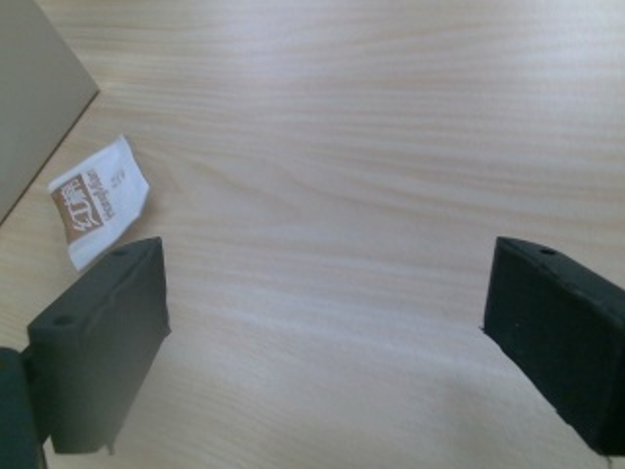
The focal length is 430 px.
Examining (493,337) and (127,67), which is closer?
(493,337)

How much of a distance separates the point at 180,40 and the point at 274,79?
3.38 inches

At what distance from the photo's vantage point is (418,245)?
0.169 metres

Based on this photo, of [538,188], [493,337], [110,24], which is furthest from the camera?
[110,24]

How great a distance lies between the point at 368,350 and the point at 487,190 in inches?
3.22

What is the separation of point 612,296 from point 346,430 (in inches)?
3.69

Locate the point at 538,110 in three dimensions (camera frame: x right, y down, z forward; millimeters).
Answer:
(99, -55, 192)

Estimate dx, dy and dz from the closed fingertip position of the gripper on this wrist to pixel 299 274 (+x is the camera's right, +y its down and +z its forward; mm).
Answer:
(-8, 8, 59)

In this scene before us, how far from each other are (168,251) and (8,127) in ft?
0.377

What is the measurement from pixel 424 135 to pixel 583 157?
0.205 feet

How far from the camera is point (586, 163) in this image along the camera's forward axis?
0.175 meters

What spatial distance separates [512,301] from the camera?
0.305 ft

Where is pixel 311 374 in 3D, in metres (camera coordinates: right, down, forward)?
(0.000, 0.050, 0.151)

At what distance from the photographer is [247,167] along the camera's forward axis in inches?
8.08

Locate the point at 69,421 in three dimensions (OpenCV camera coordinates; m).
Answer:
(-0.039, 0.030, 0.066)

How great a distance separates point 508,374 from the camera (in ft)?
0.463

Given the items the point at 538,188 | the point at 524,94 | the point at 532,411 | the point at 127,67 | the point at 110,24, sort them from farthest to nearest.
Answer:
the point at 110,24 → the point at 127,67 → the point at 524,94 → the point at 538,188 → the point at 532,411

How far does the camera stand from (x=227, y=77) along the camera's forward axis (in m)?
0.244

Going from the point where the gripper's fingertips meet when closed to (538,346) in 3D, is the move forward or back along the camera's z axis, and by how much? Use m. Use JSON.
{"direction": "back", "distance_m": 0.026}

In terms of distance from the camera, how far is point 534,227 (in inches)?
6.49

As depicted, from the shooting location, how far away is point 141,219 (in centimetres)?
20.1

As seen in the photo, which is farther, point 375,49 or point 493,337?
point 375,49

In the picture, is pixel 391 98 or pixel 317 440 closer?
pixel 317 440

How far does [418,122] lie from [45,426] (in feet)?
0.602

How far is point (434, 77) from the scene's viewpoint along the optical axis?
0.698 ft

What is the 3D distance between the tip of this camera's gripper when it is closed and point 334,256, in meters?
0.061

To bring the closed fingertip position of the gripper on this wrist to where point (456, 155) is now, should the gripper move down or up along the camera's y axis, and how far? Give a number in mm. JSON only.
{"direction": "up", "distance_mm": 43}
